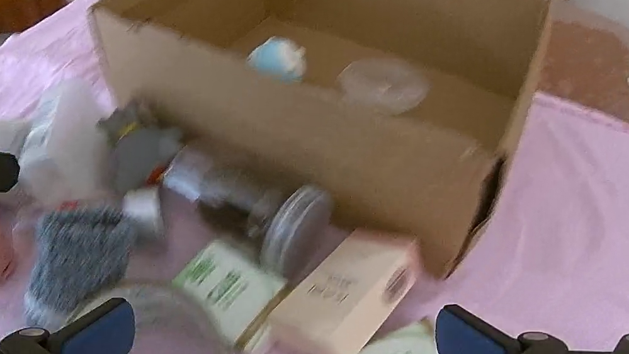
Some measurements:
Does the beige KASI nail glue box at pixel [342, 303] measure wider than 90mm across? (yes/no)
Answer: No
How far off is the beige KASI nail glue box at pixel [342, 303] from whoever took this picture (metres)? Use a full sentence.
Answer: The z-distance from the camera to the beige KASI nail glue box at pixel [342, 303] is 0.22m.
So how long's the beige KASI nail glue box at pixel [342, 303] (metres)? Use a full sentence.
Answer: The true length of the beige KASI nail glue box at pixel [342, 303], not its pixel size, is 0.08m.
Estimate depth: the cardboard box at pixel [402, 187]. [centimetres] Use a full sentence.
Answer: The cardboard box at pixel [402, 187] appears at a camera distance of 23cm.
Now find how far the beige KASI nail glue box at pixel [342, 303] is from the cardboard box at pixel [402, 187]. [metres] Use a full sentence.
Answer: Between the cardboard box at pixel [402, 187] and the beige KASI nail glue box at pixel [342, 303], the distance is 0.06m.
